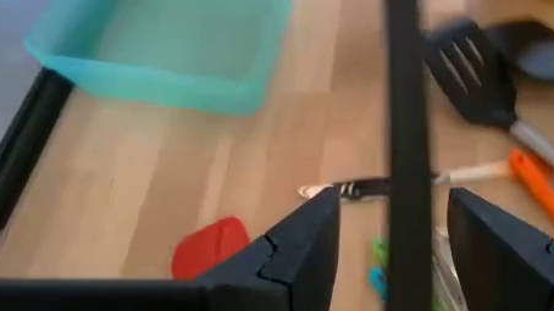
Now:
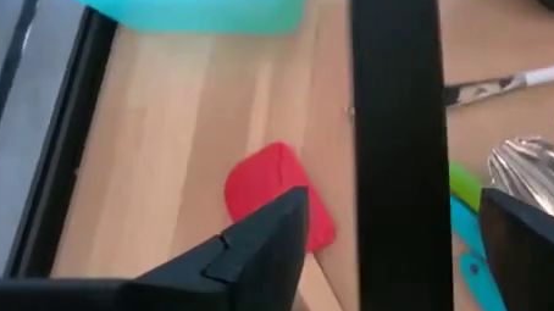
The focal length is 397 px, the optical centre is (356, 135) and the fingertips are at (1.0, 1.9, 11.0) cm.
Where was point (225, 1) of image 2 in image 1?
[197, 85]
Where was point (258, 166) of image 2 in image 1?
[209, 238]
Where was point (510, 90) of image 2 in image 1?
[438, 184]
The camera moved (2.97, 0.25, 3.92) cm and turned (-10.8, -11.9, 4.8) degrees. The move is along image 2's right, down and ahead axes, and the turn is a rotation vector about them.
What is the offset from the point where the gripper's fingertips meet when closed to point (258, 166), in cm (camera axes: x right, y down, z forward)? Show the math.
Same point in image 1: (209, 238)
Lens distortion: small
Corrected for the turn = (209, 238) rotated by (10.8, 11.9, -4.8) degrees = (306, 165)
Parallax in x = 306 − 258 = 48 px
Pixels from centre = 306 − 356 = -50 px
Depth = (focal length × move right − pixels from centre × move ahead) / parallax = (397 × 2.97 − (-50) × 3.92) / 48 = (1179.09 − (-196)) / 48 = 1375.09 / 48 = 28.6 cm
Right of the camera = (x − centre x) × depth / focal length = (258 − 356) × 28.6 / 397 = -7.1 cm
Down from the camera = (y − centre y) × depth / focal length = (166 − 135) × 28.6 / 397 = 2.2 cm
From the fingertips = (right, down, depth) − fingertips = (-7.1, 2.2, 28.6) − (1.0, 1.9, 11.0) = (-8.1, 0.3, 17.6) cm
Between the fingers? no
